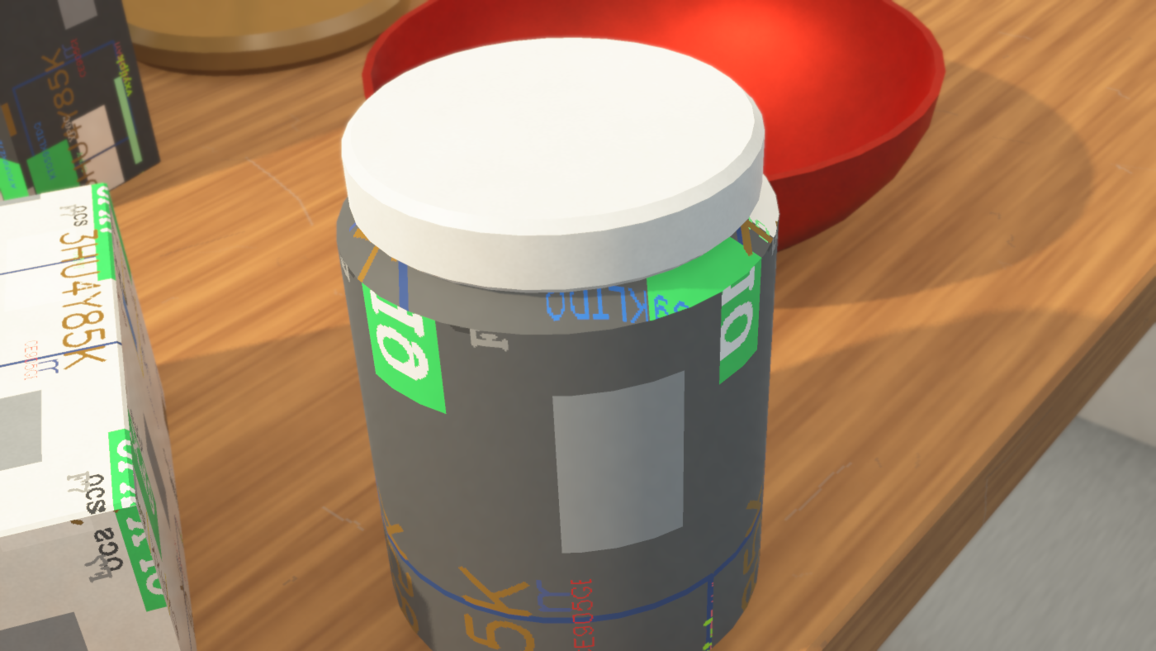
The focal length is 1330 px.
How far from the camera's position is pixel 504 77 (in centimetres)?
27.3

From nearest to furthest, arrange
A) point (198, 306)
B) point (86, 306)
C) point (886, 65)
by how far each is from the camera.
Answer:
point (86, 306) → point (198, 306) → point (886, 65)

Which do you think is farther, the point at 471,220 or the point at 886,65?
the point at 886,65

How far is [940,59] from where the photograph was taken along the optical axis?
426 millimetres

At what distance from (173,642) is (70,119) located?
0.26m

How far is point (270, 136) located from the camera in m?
0.53

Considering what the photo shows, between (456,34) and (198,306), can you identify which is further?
(456,34)

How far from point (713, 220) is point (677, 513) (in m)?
0.06

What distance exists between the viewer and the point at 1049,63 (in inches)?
21.82

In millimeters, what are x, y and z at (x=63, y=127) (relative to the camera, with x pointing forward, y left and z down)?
(466, 180, -69)

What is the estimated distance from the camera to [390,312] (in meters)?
0.24

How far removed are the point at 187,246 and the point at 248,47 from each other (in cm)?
13.9

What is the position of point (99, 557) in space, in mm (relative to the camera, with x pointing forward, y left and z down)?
(250, 90, 43)

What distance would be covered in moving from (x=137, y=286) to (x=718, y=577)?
0.795 feet

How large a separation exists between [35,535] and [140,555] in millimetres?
19

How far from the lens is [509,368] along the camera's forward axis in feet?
0.78

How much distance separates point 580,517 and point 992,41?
15.63 inches

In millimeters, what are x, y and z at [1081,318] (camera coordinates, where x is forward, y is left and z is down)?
(404, -152, -2)

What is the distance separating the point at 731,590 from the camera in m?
0.29

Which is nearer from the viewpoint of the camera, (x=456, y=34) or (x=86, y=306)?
(x=86, y=306)

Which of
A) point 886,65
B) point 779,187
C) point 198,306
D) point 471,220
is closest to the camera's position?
point 471,220

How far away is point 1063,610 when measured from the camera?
1205 mm

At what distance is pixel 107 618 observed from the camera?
25.8 cm
